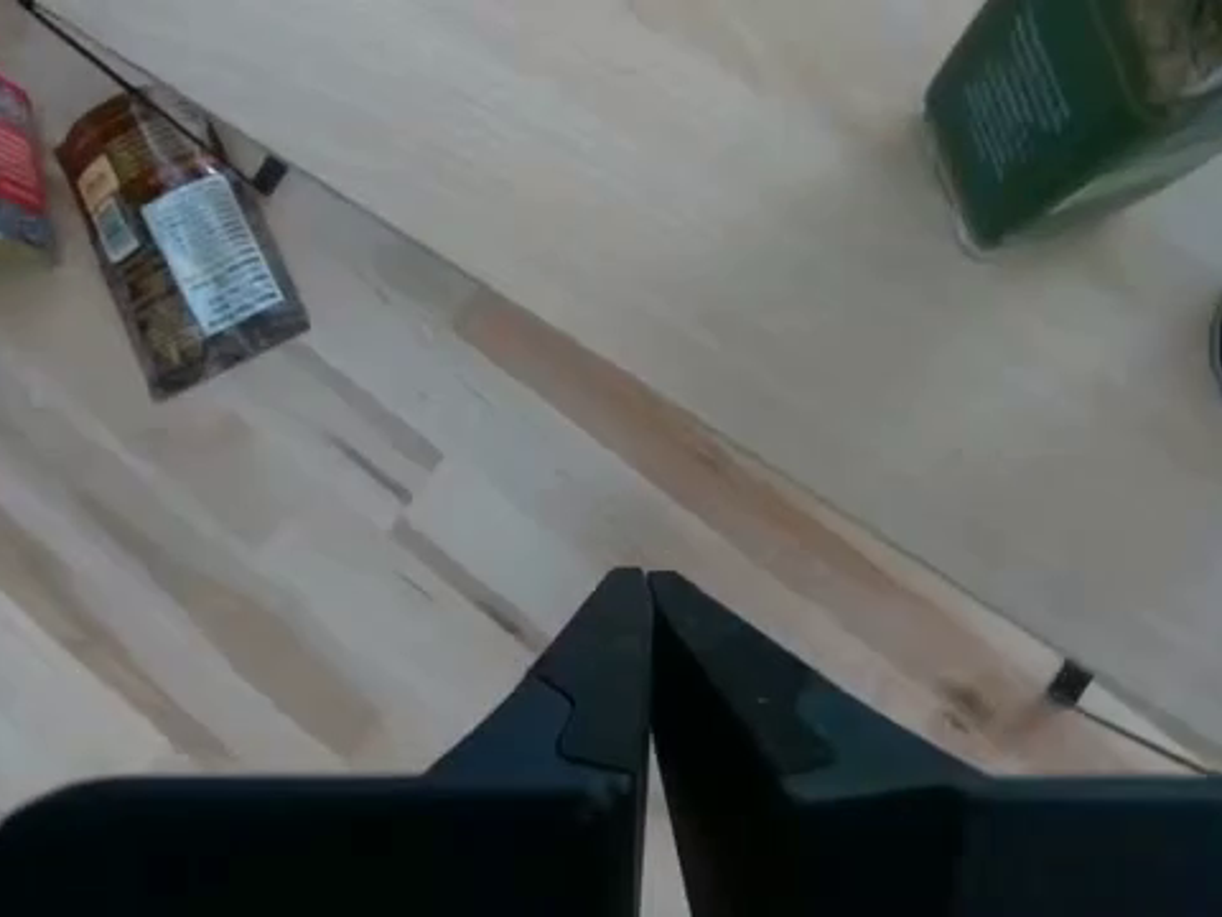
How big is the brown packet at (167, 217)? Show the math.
Physical span ≈ 12.9 cm
Edge pixels: (115, 100), (233, 363)
Span in pixels = sqrt((233 - 115)^2 + (363 - 100)^2) = 288 px
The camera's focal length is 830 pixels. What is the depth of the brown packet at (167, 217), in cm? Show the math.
Distance = focal length * physical span / span in pixels = 830 * 12.9 / 288 = 37.2 cm
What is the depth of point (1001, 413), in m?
0.192
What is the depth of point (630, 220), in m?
0.204
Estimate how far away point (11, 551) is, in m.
0.376
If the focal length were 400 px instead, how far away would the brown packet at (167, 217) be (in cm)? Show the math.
Distance = focal length * physical span / span in pixels = 400 * 12.9 / 288 = 17.9 cm
